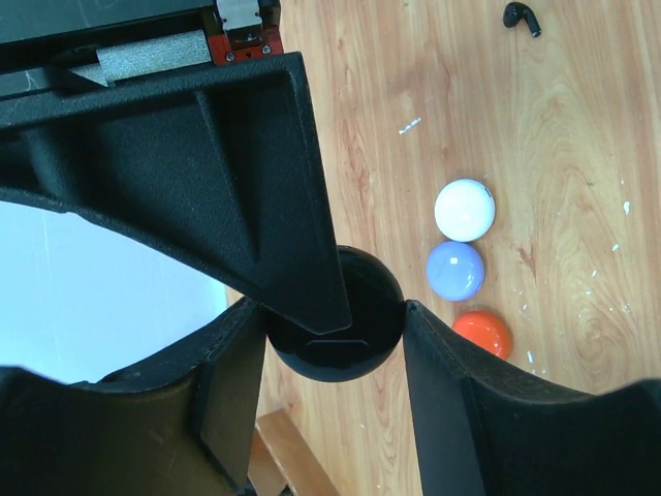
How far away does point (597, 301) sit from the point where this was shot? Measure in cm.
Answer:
Around 26.6 cm
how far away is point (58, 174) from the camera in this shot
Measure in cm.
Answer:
Around 9.1 cm
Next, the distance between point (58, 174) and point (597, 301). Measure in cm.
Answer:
Around 30.0 cm
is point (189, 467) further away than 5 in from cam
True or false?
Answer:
False
